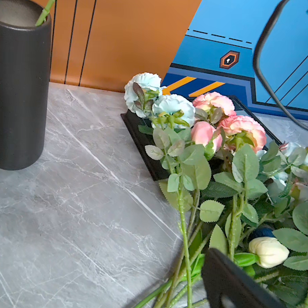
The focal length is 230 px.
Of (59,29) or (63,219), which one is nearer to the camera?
(63,219)

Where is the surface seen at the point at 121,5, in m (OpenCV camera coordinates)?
(-0.062, -0.267, 0.414)

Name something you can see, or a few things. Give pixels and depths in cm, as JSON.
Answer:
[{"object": "black vase", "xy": [12, 84], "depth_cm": 21.4}]

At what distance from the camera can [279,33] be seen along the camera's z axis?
0.57 meters

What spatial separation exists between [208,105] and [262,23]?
228mm

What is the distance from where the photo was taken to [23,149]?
29.0 centimetres

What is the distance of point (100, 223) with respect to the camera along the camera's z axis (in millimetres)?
330

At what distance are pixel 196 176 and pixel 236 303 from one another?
11.41 inches

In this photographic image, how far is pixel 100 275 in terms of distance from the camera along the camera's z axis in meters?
0.29

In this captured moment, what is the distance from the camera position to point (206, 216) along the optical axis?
0.36 metres

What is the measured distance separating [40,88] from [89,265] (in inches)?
8.67

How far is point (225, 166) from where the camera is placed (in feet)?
1.48

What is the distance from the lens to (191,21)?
1.592ft

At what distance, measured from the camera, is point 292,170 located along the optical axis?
487mm

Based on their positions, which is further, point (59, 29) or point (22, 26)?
point (59, 29)

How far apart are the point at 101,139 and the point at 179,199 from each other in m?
0.18

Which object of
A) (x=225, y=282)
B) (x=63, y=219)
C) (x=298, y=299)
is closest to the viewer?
(x=225, y=282)

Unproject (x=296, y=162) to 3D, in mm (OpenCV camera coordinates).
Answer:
(246, 10, 499)
